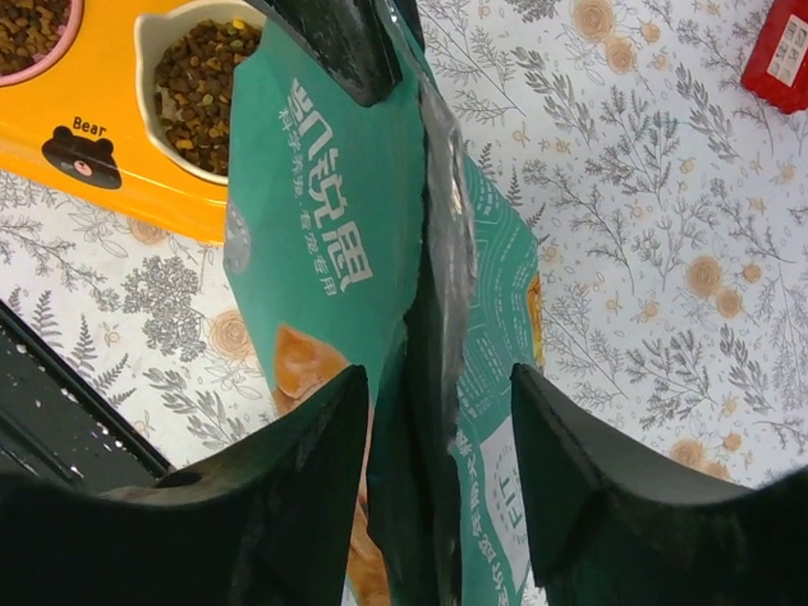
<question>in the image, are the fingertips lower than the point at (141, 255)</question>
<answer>Yes.</answer>
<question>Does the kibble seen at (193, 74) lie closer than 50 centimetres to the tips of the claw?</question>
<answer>Yes.</answer>
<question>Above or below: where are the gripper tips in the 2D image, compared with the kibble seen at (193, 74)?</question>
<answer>Below.</answer>
